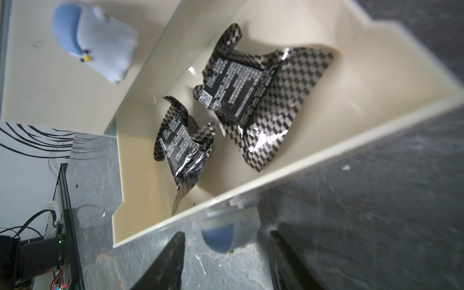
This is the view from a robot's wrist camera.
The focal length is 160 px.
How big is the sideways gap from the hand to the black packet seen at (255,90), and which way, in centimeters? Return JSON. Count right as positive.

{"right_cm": 1.6}

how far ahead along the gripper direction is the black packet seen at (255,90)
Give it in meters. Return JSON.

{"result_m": 0.037}

